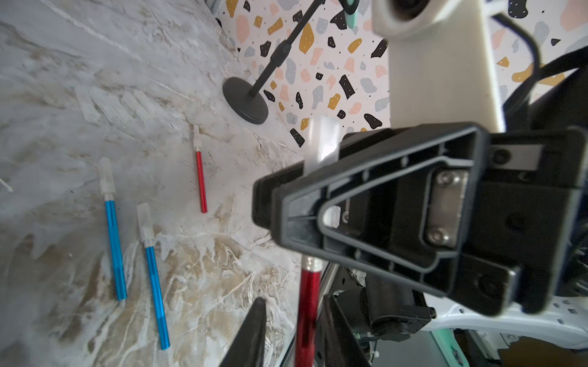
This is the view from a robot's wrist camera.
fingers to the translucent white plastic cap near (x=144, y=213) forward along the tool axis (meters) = 0.132
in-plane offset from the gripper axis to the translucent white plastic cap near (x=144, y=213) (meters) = 0.163 left, 0.037 down
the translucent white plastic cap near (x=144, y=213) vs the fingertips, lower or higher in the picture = higher
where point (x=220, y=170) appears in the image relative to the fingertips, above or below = above
